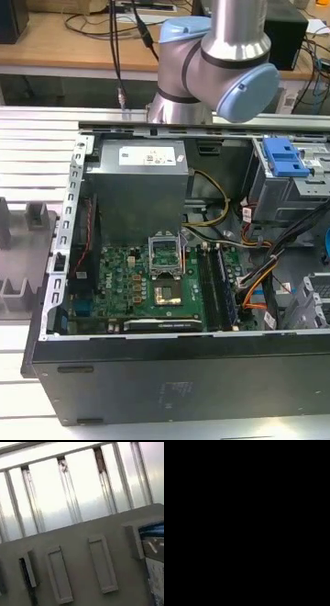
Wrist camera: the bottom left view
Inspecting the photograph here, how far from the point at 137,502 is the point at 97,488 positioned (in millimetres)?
45

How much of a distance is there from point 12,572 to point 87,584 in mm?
79

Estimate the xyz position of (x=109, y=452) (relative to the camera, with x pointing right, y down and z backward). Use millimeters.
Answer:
(29, -76, -330)

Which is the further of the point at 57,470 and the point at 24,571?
the point at 57,470

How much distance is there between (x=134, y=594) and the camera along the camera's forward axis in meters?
0.317

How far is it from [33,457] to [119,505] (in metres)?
0.105

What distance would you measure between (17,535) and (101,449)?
128 millimetres

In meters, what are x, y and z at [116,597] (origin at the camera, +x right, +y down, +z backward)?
(0.036, 0.077, -0.317)

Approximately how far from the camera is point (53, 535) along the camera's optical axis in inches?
12.53

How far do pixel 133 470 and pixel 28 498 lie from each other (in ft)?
0.379

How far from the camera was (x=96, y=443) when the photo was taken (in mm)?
331

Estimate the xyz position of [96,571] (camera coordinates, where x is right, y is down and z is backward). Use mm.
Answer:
(15, 49, -312)

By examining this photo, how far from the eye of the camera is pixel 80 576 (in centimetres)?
31.7

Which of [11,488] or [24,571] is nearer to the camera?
[24,571]

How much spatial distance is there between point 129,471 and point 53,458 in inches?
3.23

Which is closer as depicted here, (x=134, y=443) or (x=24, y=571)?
(x=24, y=571)

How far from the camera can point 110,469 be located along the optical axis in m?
0.330

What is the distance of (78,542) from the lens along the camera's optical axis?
0.318m

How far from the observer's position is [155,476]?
1.085ft

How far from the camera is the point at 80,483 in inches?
12.96

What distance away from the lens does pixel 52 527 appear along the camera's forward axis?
1.071 ft
